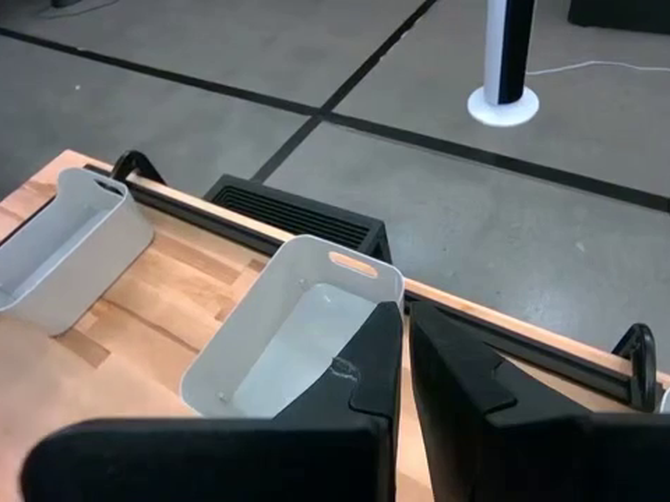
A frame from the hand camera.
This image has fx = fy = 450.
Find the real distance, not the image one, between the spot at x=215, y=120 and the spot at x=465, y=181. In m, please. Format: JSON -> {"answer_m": 1.32}
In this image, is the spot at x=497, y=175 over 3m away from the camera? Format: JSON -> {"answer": false}
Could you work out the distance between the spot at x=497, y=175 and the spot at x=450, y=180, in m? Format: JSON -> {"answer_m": 0.18}
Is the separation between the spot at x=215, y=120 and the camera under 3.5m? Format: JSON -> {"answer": true}
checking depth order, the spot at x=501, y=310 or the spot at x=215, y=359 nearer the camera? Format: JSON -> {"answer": "spot at x=215, y=359"}
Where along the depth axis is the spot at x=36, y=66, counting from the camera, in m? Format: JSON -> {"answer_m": 3.18}
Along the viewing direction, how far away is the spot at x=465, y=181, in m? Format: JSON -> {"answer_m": 1.71}
